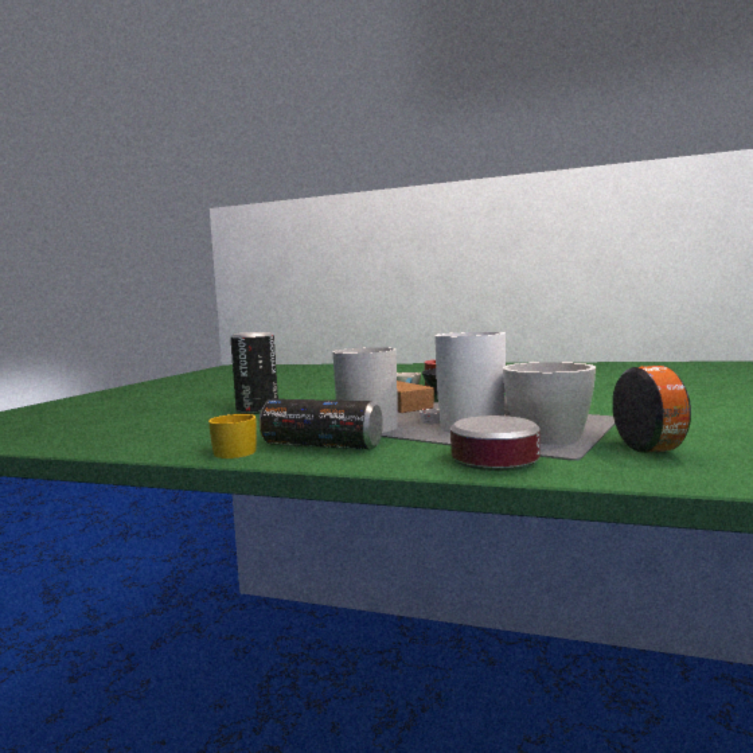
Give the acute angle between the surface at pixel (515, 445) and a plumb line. Approximately 0 degrees
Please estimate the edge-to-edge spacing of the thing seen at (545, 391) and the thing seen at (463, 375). Approximately 5 mm
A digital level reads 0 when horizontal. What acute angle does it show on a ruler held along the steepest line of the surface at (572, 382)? Approximately 86 degrees
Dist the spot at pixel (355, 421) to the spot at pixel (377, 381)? Approximately 90 mm
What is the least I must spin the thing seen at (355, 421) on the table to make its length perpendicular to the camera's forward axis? Approximately 20 degrees
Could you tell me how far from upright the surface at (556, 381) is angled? Approximately 4 degrees
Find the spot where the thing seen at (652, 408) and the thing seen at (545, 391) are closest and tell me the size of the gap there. Approximately 20 mm
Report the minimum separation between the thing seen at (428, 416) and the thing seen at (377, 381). Approximately 32 mm
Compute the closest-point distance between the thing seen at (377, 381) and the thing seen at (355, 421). Approximately 24 mm
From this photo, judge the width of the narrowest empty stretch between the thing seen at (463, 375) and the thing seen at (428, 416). Approximately 7 mm
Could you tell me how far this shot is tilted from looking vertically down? Approximately 82 degrees
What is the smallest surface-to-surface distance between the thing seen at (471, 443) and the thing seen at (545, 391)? Approximately 23 mm
